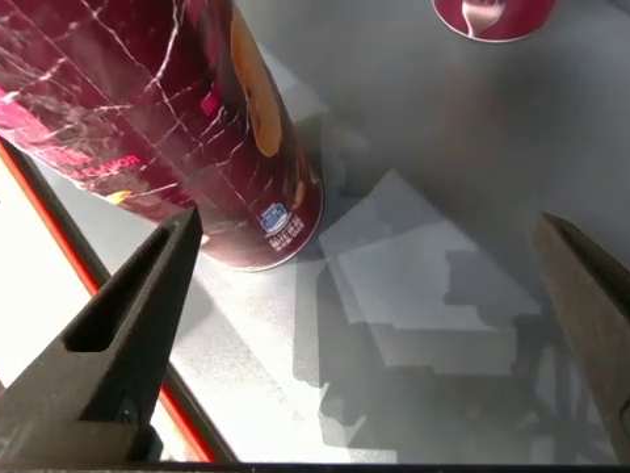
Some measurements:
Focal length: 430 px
Q: Looking at this photo, what's the depth of the can at pixel column 143, row 107? Reply in plain English.
A: From where the picture was taken, the can at pixel column 143, row 107 is about 9.1 cm away.
Q: Depth to the spot at column 131, row 447, please. Reply in plain English.
A: From the viewpoint of this photo, the spot at column 131, row 447 is 6.2 cm away.
Q: In the actual world, the spot at column 257, row 155 is how far from the can at pixel column 143, row 107? Reply in plain English.
A: The real-world distance between the spot at column 257, row 155 and the can at pixel column 143, row 107 is approximately 4.6 cm.
Q: If you measured straight from the spot at column 575, row 376 to the spot at column 131, row 447 with a ruler, what would you get? Reply in plain English.
A: The distance from the spot at column 575, row 376 to the spot at column 131, row 447 is 18.3 cm.
Q: From the camera's point of view, is the spot at column 257, row 155 or the spot at column 420, row 427 farther away? Reply in plain English.
A: Between the spot at column 420, row 427 and the spot at column 257, row 155, the greater distance from the camera belongs to the spot at column 420, row 427.
Q: What's the 3D distance the spot at column 355, row 273 to the spot at column 74, row 50? Reply in plain English.
A: The segment joining the spot at column 355, row 273 and the spot at column 74, row 50 has a length of 15.2 cm.
Q: As seen in the photo, which lies farther from the camera: the spot at column 16, row 107 or the spot at column 355, row 273? Reply in plain English.
A: Comparing how far the spot at column 16, row 107 and the spot at column 355, row 273 are from the camera, the farther is the spot at column 355, row 273.
Q: Tell me the distance from the camera to the spot at column 575, row 376. Reply in plain English.
A: The spot at column 575, row 376 appears at a camera distance of 17.8 cm.
